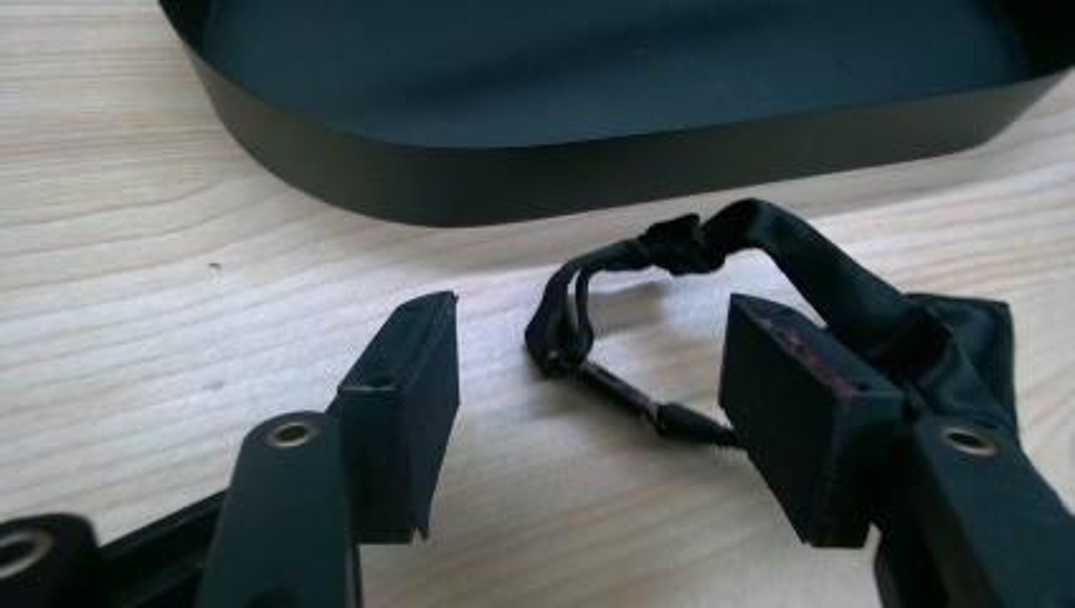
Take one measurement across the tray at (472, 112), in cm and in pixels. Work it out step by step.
Physical span ≈ 22.6 cm
Edges: (219, 112), (1017, 112)
Span in the image = 1017 - 219 = 798 px
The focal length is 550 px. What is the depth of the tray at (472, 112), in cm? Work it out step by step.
Distance = focal length × physical span / span in the image = 550 × 22.6 / 798 = 15.6 cm
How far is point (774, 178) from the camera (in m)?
0.161
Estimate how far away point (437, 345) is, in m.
0.084
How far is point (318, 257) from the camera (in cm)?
13.4
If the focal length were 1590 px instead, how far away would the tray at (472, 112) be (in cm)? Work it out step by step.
Distance = focal length × physical span / span in the image = 1590 × 22.6 / 798 = 45.0 cm
